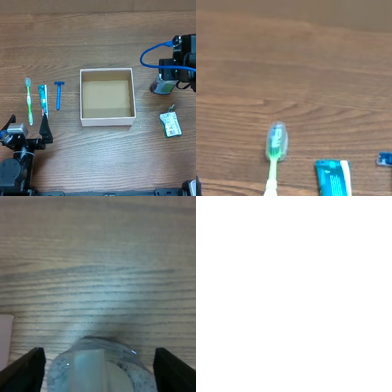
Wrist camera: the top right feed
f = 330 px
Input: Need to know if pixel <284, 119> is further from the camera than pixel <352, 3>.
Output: No
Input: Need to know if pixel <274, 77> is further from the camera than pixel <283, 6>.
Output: No
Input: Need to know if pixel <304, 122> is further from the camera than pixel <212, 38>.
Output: No
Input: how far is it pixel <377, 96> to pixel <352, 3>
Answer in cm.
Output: 22.2
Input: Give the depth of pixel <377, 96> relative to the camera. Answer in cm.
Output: 42.2
